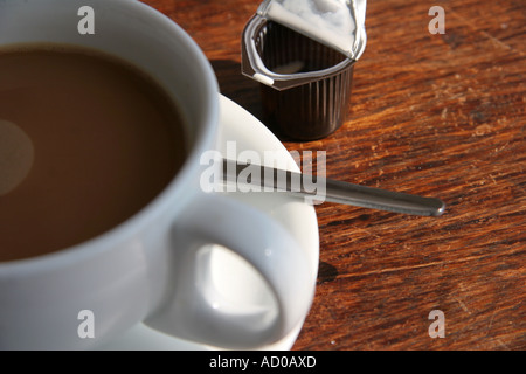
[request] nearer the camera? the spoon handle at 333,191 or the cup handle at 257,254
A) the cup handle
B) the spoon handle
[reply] A
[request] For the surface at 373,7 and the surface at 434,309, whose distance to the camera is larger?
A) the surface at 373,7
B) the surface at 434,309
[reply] A
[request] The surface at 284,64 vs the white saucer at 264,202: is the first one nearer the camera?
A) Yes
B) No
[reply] B
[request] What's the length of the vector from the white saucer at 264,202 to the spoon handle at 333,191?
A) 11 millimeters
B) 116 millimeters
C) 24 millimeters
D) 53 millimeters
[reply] C
